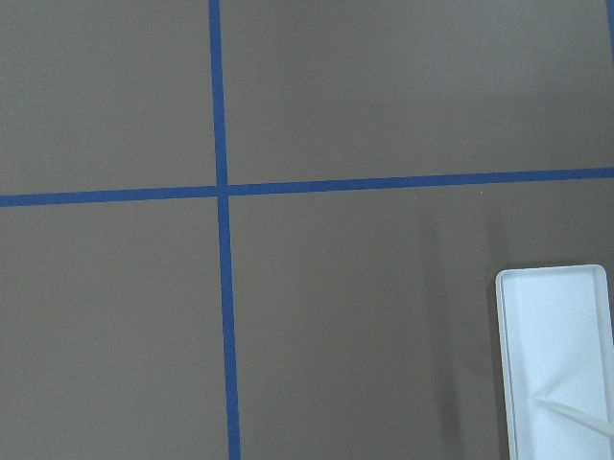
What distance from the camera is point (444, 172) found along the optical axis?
0.425 metres

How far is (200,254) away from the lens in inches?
15.82

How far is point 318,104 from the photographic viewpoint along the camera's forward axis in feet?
1.384

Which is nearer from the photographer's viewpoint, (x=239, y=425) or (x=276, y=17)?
(x=239, y=425)

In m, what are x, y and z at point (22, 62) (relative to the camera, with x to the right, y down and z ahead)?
(-0.260, -0.155, 0.404)

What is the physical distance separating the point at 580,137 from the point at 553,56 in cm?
8.6

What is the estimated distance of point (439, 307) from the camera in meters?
0.414

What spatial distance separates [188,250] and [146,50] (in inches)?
7.52

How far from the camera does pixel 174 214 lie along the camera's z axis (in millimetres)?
403

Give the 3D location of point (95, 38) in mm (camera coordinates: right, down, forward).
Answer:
(-196, -179, 411)

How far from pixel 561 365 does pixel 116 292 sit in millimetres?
412

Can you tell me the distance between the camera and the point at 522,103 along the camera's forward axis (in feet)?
1.435

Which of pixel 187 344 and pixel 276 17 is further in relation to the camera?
pixel 276 17

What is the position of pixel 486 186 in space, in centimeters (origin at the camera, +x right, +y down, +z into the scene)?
(17.2, -4.4, 42.7)

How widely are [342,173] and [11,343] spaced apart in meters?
0.327

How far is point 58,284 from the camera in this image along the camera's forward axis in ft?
1.280

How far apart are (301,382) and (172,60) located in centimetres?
31.9

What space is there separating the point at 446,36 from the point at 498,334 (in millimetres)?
292

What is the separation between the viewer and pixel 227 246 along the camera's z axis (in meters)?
0.404

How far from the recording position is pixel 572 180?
0.434m
